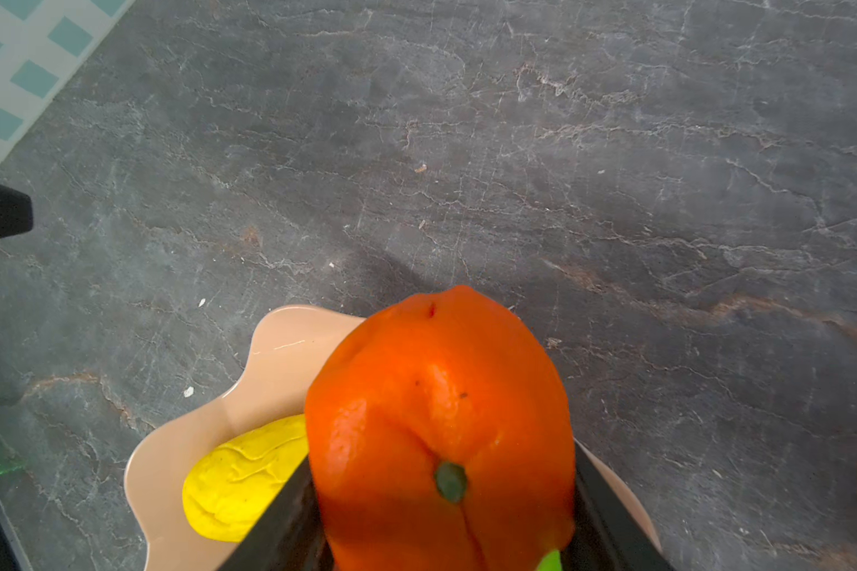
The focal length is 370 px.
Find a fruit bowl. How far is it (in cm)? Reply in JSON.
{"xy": [297, 336], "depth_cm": 20.0}
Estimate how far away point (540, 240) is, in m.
0.24
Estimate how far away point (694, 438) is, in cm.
19.5
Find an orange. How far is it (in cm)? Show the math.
Location: (439, 413)
Endpoints: (312, 472), (571, 431)
Apparent size = sqrt((571 - 312)^2 + (472 - 431)^2) = 262 px
Actual size ≈ 5.6 cm
Depth = focal length * actual size / apparent size = 370 * 5.6 / 262 = 7.9 cm
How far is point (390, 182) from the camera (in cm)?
27.3
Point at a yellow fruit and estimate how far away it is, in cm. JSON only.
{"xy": [238, 477], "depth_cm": 17.5}
